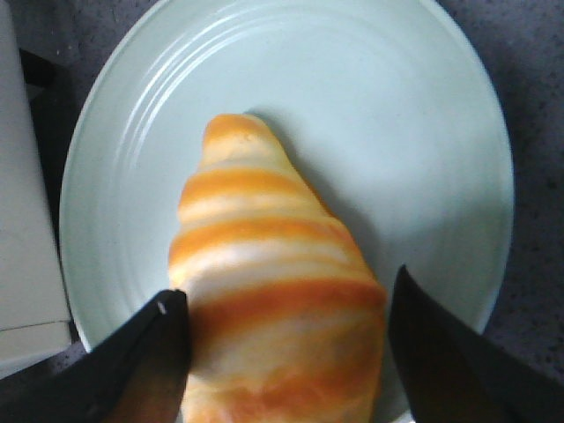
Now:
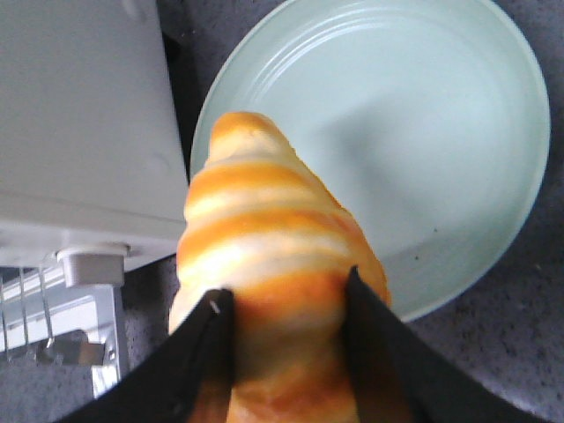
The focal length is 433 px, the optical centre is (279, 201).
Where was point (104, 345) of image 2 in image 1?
out of view
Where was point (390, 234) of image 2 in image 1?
hidden
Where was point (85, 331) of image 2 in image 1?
out of view
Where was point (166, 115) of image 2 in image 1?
[23, 168]
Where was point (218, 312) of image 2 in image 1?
on the gripper
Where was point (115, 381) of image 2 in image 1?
out of view
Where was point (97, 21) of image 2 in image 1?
out of view
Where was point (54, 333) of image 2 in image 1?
out of view
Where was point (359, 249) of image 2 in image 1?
moved
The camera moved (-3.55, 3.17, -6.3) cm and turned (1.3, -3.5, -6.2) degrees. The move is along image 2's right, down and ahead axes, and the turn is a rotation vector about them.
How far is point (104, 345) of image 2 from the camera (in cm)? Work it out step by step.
Same point in image 1: out of view, so can't triangulate
Depth ≈ 27.5 cm
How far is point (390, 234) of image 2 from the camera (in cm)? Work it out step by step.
Same point in image 1: hidden, so can't triangulate
Depth ≈ 22.8 cm
